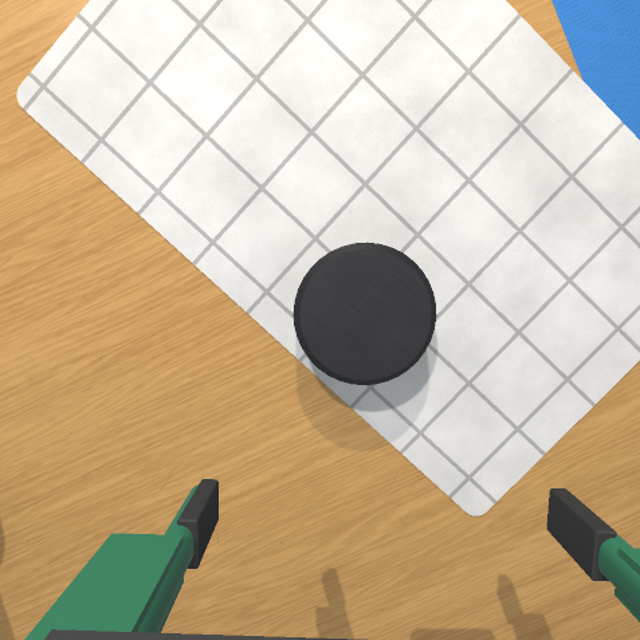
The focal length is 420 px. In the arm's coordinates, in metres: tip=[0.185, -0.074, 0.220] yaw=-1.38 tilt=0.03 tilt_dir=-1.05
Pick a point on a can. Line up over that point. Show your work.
Can: at (364, 313)
Where the gripper would land: (343, 384)
Gap right in the image ≈ 0.008 m
Gap up in the image ≈ 0.051 m
Image right, in the arm's axes = (cos(yaw), sin(yaw)) = (cos(-1.38), sin(-1.38)) = (0.190, -0.982)
Image up, in the arm's axes = (-sin(yaw), cos(yaw)) = (0.982, 0.190)
Move = gap right × image right + gap up × image up = 0.008 × (0.190, -0.982) + 0.051 × (0.982, 0.190) = (0.052, 0.002) m
Target = tip + move = (0.185, -0.074) + (0.052, 0.002) = (0.237, -0.072) m
Distance to move = √(0.052² + 0.002²) = 0.052 m
Lined up before moving (within 0.02 m)? 0.052 ≥ 0.02, so no
